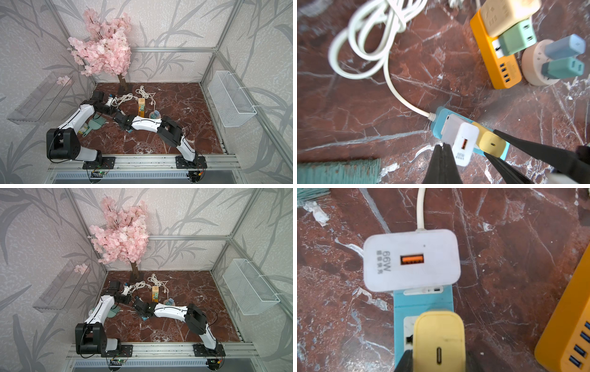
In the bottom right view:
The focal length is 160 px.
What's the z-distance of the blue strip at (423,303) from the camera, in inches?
4.8 in or so.
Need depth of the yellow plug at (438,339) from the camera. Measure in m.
0.087 m or so.
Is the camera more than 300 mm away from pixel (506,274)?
nope
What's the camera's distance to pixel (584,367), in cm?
Pixel (584,367) sits about 14.2 cm away.
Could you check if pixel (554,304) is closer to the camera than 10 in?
yep
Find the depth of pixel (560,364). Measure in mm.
It's about 139 mm away.
